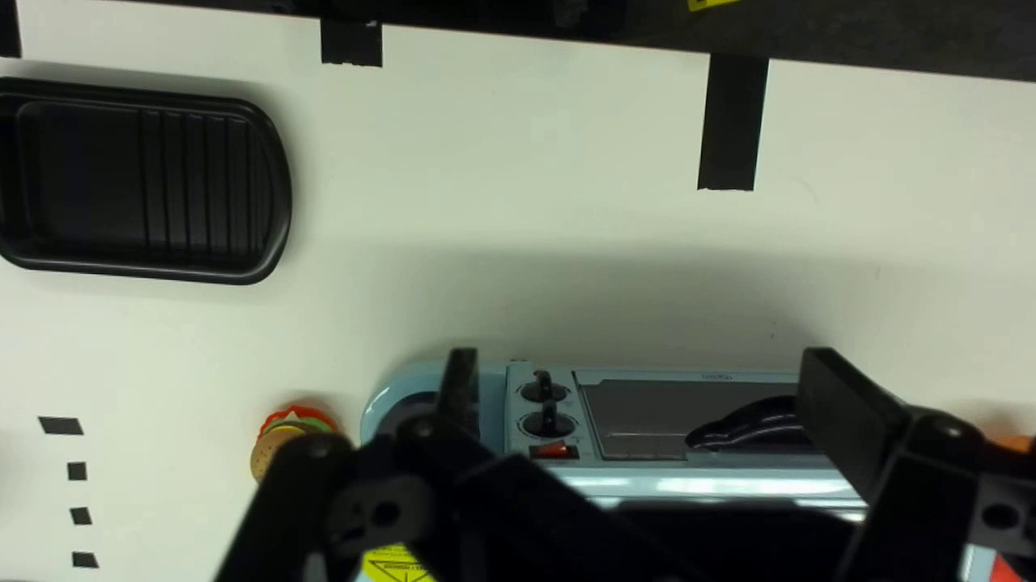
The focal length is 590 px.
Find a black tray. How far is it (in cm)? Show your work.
Location: (81, 178)
Edge pixels: (135, 276), (150, 91)
Apparent size = sqrt((150 - 135)^2 + (276 - 91)^2) = 186 px
Physical size ≈ 15.2 cm
Depth = focal length * physical size / apparent size = 590 * 15.2 / 186 = 48.2 cm
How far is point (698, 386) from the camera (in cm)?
49.2
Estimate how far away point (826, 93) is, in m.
0.500
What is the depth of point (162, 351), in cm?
54.6
